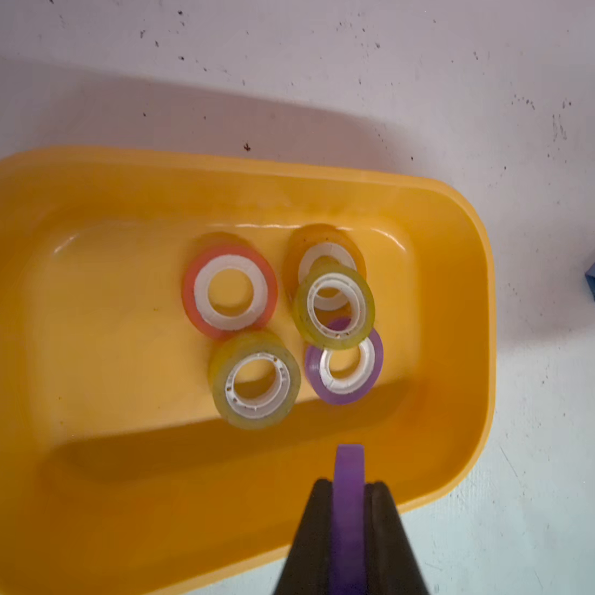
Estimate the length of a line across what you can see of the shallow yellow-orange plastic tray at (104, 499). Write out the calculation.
True size: about 16.4 cm
Edges: (197, 155), (209, 582)
Size in pixels = sqrt((209 - 197)^2 + (582 - 155)^2) = 427 px
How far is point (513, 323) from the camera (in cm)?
31.0
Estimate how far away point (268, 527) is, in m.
0.174
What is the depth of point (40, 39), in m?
0.171
